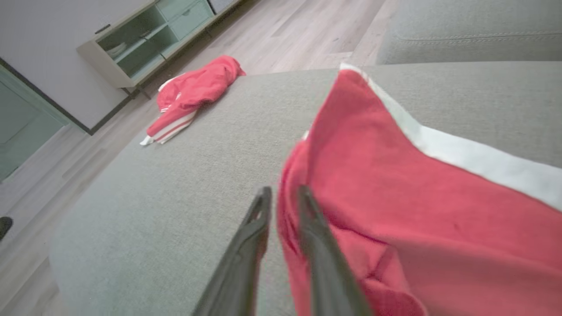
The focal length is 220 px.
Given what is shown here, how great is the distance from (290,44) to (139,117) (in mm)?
1176

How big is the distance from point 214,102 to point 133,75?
67.22 inches

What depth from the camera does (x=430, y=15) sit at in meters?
0.362

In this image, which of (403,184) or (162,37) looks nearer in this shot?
(403,184)

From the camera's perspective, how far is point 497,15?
11.91 inches

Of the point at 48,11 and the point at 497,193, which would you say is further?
the point at 48,11

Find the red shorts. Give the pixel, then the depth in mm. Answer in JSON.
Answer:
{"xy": [417, 198], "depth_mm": 140}

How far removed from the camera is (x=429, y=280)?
11.7 cm

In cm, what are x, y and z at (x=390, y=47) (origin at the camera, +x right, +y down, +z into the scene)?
(20.9, -24.4, 40.4)

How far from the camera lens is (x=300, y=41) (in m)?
1.331

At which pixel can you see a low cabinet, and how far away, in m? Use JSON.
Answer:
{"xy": [140, 48], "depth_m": 1.618}

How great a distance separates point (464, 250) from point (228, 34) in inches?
94.26

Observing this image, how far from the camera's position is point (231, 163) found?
260 mm

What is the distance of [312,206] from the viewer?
0.287ft

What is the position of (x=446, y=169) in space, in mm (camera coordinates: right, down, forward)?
(117, -4, 151)

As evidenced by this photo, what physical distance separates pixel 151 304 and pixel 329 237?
0.216 m

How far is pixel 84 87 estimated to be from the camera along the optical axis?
5.201 ft

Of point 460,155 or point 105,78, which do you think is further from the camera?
point 105,78

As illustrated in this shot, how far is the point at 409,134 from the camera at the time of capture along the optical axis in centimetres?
16.7
